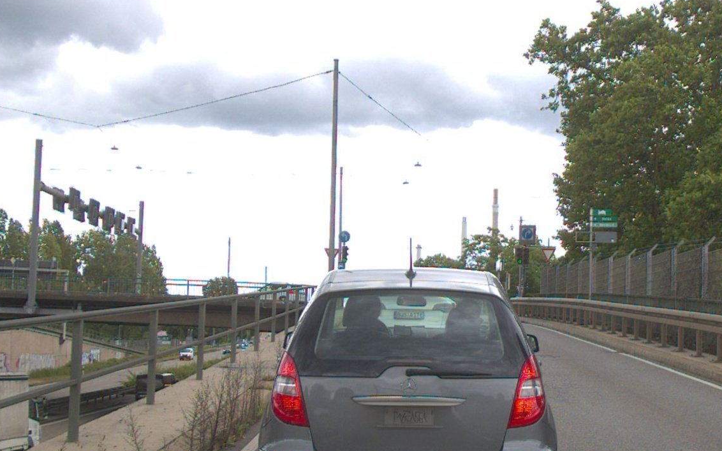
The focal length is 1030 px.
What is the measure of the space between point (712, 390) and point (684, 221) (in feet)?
60.5

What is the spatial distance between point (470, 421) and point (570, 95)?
4101 centimetres

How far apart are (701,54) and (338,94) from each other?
1827cm

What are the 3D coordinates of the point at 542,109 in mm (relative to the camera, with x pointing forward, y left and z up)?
(43967, -7782, 4763)

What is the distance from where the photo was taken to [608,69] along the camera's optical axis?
40555mm

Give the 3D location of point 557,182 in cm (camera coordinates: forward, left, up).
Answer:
(4331, -835, 173)

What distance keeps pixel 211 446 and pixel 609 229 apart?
109 feet

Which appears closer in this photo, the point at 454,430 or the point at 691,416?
the point at 454,430

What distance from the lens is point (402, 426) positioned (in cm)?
564

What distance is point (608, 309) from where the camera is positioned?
2736cm

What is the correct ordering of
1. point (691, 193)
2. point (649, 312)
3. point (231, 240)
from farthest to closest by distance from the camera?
point (231, 240) → point (691, 193) → point (649, 312)

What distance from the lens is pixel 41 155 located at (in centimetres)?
5658

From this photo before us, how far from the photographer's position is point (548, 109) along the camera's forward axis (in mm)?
43874

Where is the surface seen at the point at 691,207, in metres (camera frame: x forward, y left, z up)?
(30.88, -10.10, 0.54)

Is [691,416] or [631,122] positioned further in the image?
[631,122]

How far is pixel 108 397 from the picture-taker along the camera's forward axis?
78.0 meters

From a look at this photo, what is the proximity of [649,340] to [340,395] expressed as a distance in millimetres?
18686

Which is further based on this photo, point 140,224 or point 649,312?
point 140,224

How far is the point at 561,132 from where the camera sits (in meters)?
43.3

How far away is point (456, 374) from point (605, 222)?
93.6 ft

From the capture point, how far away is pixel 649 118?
3542 centimetres

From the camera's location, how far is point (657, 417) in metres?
11.4

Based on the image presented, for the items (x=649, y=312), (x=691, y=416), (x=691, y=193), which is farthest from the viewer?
(x=691, y=193)
